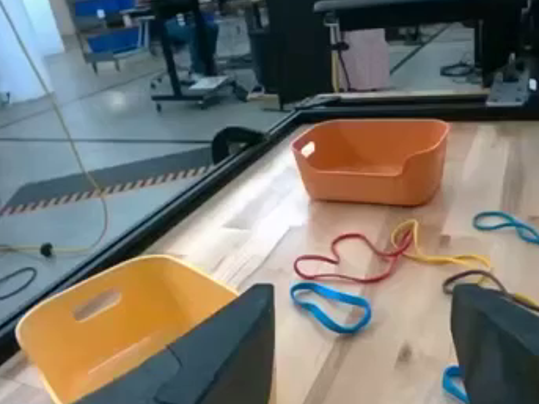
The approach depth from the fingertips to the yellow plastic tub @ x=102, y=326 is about 20.0 centimetres.
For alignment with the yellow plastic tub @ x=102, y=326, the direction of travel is left.
